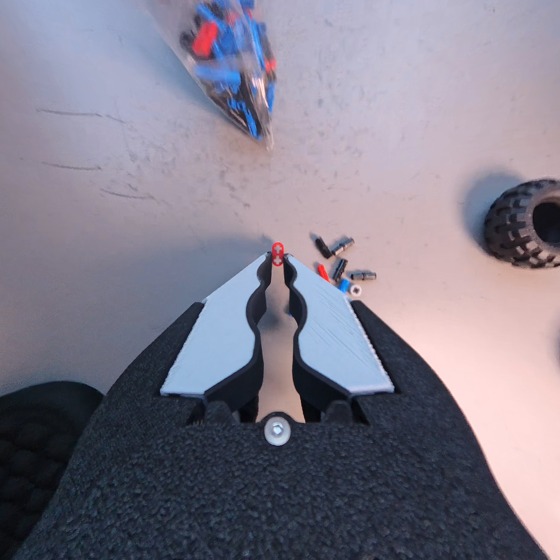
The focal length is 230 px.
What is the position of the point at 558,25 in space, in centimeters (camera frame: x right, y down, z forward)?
(19.9, -18.2, 16.8)

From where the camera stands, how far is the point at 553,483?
160mm

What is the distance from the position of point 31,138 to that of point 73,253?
8.4cm

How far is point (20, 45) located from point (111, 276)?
171 mm

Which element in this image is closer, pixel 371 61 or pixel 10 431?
pixel 10 431

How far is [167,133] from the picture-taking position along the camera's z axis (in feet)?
0.533

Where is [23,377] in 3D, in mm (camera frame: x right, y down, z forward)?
(-170, 65, 156)

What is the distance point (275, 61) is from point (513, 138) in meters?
0.177

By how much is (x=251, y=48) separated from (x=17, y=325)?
22.4 cm

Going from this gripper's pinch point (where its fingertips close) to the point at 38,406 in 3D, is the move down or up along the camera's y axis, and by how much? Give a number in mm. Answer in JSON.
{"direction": "down", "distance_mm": 89}

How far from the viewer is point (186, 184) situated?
0.162 metres

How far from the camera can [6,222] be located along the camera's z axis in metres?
0.159

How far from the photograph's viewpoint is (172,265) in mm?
161

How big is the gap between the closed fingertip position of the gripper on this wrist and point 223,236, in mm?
43

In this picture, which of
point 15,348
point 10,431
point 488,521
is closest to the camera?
point 488,521

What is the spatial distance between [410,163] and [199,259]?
162 millimetres

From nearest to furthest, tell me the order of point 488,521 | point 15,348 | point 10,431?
point 488,521, point 10,431, point 15,348

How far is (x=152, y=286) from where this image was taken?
160mm

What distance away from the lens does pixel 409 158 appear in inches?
6.50

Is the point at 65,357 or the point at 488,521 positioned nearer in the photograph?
the point at 488,521

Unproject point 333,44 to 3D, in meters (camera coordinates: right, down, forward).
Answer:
(0.038, -0.166, 0.166)

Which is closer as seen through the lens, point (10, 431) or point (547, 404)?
point (10, 431)

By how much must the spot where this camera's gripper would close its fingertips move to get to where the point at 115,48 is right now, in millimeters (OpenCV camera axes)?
(-114, -146, 10)

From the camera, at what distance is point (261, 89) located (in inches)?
5.26

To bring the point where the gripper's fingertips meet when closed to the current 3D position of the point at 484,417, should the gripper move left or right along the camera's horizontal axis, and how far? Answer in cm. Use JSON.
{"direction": "right", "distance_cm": 14.0}

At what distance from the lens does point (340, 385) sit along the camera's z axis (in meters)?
0.065
